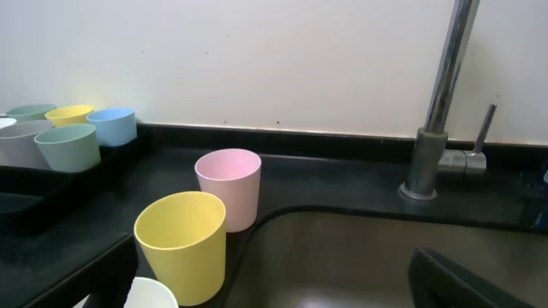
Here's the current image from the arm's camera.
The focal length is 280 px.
Q: To move the faucet onto the spot of the pink cup near x=227, y=168 by the shortest path, which way does it go in the image, left or right?
A: Left.
Q: If this photo were flipped vertically, top to bottom, would the yellow cup near x=180, y=230 be on the right or left side of the faucet?
A: Left.
Q: If the gripper's shell got scuffed by the yellow cup near x=180, y=230, which side, left or right in the camera's view, would the scuff least likely be on?
A: Right.
